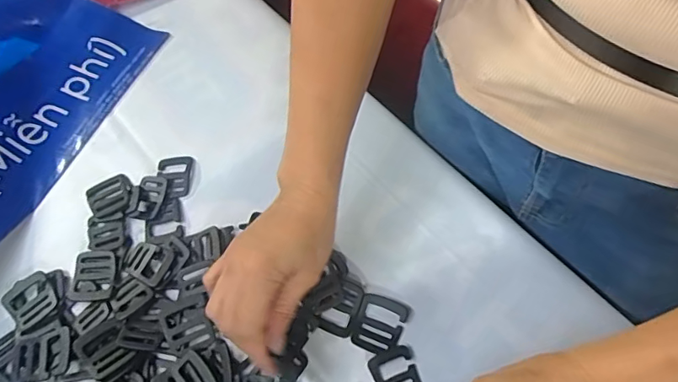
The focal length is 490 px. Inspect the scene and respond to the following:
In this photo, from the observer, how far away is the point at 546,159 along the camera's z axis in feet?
1.124

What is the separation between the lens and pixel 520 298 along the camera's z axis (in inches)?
15.69

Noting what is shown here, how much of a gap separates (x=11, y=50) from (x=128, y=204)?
9.33 inches

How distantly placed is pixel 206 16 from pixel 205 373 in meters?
0.396

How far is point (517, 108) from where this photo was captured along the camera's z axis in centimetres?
32.6

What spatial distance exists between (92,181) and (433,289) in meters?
0.334

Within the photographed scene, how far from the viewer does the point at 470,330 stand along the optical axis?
390 mm

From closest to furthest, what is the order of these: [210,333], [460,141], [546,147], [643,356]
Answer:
[643,356] → [546,147] → [210,333] → [460,141]

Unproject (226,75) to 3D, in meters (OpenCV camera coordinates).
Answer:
(-0.121, -0.125, 0.535)

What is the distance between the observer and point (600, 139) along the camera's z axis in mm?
310

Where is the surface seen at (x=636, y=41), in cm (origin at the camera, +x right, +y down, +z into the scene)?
(16.1, -8.1, 26.3)

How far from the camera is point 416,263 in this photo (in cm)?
42.2

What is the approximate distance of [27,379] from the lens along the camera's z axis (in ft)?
1.252

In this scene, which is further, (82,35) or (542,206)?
(82,35)

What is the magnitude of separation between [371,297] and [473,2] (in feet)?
0.772

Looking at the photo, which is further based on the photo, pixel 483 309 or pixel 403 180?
pixel 403 180

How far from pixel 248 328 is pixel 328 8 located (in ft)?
0.708

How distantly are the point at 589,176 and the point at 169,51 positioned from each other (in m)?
0.446

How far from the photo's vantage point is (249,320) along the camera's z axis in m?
0.325

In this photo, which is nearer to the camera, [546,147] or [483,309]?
[546,147]

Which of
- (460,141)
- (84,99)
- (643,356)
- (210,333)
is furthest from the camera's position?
(84,99)

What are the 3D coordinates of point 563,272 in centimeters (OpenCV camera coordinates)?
(18.6, 6.8, 40.6)

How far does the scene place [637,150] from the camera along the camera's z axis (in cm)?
30.4
